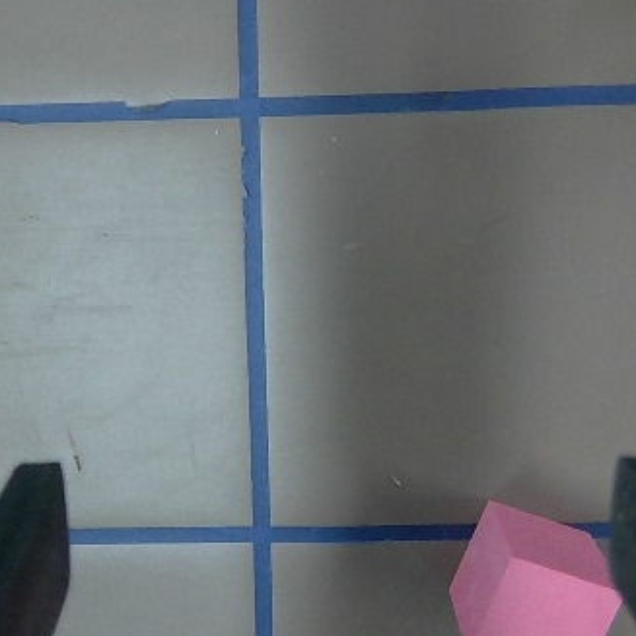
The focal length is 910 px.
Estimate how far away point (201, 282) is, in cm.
48.4
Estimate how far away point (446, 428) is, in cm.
49.5
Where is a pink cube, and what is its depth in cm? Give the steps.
Location: (535, 600)
Opposite edges: (458, 570), (610, 624)
Apparent size = √((610 - 458)² + (624 - 570)²) = 161 px
Physical size ≈ 8.3 cm
Distance from the camera = focal length · physical size / apparent size = 910 · 8.3 / 161 = 46.9 cm
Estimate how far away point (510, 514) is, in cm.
49.4
